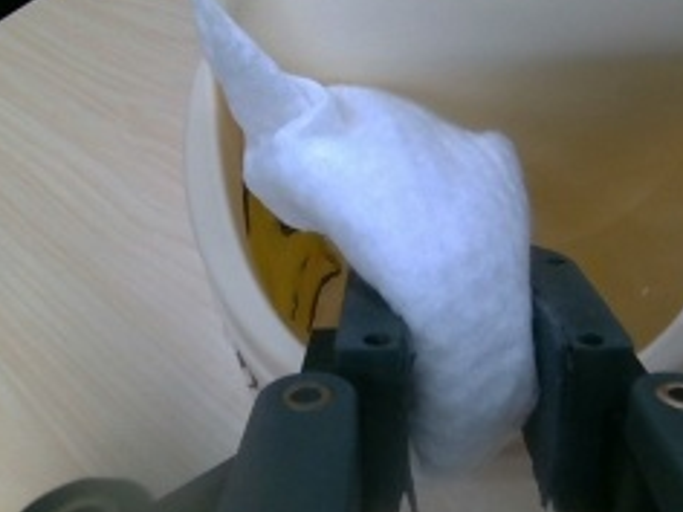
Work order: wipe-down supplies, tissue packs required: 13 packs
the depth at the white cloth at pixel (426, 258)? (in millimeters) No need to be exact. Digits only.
84

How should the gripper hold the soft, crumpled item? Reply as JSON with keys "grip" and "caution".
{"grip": "gentle pinch", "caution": "avoid tearing it"}

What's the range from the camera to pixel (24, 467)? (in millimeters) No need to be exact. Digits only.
277

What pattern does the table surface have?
The table has a pale wood-grain pattern.

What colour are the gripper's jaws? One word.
Black

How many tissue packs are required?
13 packs

